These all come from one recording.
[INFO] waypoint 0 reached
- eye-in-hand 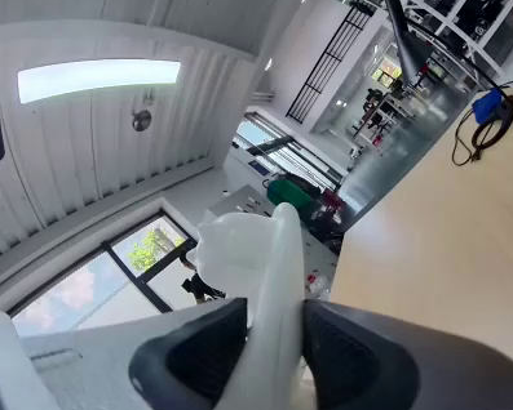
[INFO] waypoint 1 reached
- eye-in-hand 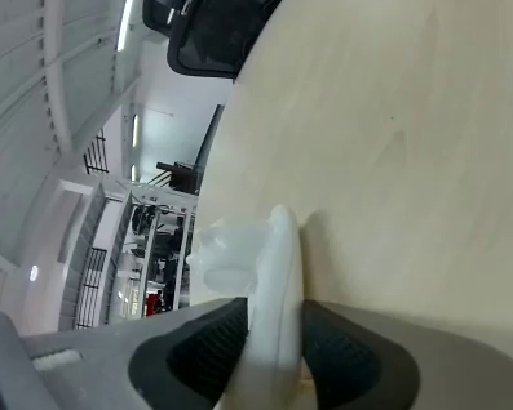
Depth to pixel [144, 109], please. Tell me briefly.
I'd say 4.19 meters.
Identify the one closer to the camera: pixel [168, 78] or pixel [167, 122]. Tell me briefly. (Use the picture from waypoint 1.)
Pixel [168, 78] is closest.
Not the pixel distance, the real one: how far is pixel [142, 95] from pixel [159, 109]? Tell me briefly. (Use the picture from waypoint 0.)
Roughly 0.25 meters in a straight line.
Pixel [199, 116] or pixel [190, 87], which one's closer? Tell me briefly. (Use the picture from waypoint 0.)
That would be pixel [190, 87].
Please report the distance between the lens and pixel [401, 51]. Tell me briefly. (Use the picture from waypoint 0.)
I'd estimate 0.32 meters.
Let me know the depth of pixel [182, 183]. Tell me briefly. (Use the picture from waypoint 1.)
4.78 meters or so.
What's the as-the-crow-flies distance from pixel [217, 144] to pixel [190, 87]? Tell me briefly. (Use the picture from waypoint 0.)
My estimate is 1.05 meters.
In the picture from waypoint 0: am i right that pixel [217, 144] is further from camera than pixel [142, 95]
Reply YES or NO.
YES
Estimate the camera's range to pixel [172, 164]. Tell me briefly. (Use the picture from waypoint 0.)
That's 2.49 meters.
